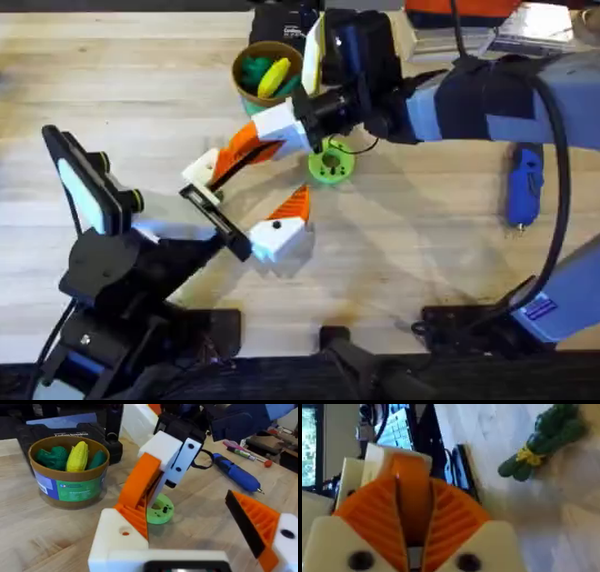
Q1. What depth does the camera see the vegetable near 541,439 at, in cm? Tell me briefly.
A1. Somewhere near 29.5 cm.

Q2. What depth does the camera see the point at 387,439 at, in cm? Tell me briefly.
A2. Somewhere near 95.5 cm.

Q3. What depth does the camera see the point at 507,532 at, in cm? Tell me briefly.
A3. Somewhere near 15.3 cm.

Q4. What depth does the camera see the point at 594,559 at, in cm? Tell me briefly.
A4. Somewhere near 27.6 cm.

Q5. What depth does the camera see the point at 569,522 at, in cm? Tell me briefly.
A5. Somewhere near 30.0 cm.

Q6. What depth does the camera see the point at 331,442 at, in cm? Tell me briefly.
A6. Somewhere near 274.3 cm.

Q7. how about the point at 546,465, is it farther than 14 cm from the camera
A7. yes

